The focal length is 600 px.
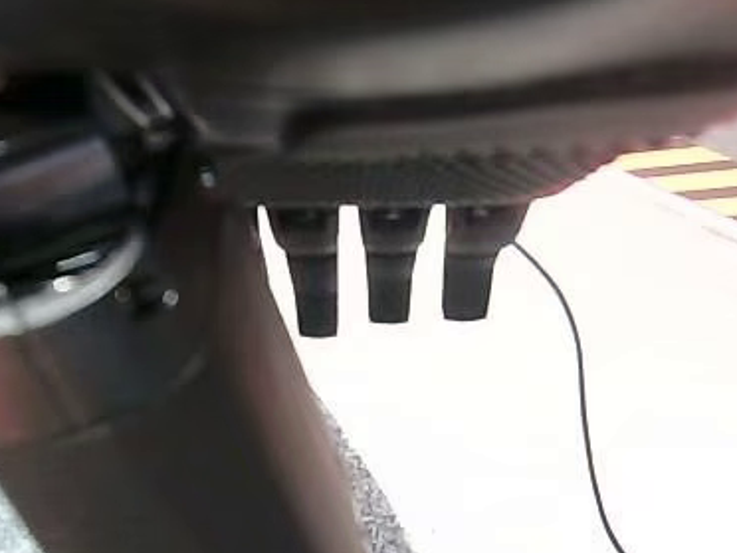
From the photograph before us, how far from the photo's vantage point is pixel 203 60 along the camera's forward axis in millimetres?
57

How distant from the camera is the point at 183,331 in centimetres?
6.8

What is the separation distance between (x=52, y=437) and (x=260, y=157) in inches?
1.55

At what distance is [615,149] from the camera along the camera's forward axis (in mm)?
71

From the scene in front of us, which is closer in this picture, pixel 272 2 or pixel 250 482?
pixel 272 2

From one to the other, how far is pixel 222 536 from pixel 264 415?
1.8 cm

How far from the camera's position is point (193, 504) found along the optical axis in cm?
7.3

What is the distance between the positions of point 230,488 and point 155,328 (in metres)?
0.025

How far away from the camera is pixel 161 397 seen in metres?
0.068

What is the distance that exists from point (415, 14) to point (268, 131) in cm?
1.7

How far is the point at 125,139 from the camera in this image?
0.197 ft

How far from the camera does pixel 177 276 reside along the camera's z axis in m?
0.066

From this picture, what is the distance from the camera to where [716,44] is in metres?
0.062

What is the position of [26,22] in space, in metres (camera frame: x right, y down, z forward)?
(-0.030, -0.022, 0.054)

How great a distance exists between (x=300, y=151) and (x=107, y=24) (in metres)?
0.020

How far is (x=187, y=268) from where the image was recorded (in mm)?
66

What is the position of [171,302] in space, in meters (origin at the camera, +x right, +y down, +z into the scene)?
(-0.022, 0.003, 0.066)

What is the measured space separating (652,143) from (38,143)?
0.213ft

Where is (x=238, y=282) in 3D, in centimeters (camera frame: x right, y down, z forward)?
(-1.6, 0.1, 7.3)
